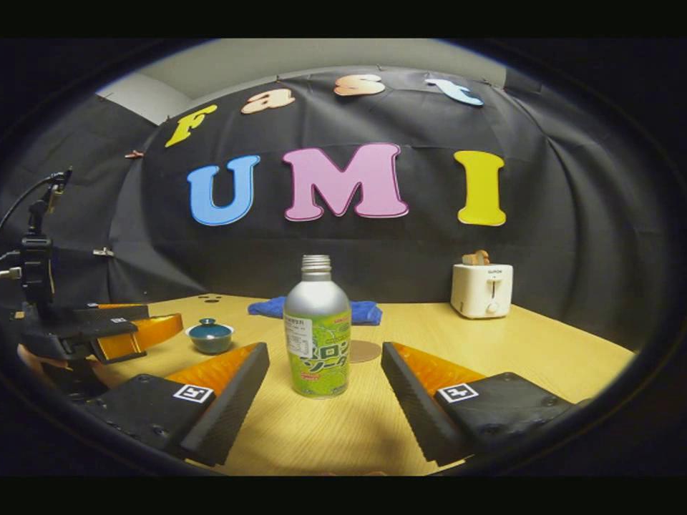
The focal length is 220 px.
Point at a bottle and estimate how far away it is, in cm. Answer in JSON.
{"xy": [315, 308], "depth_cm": 18.6}
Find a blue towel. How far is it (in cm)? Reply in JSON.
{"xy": [367, 313], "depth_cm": 51.4}
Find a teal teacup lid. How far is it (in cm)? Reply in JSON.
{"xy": [205, 331], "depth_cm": 30.6}
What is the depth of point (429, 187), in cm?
54.5
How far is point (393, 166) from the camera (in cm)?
53.9
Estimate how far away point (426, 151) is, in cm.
49.8
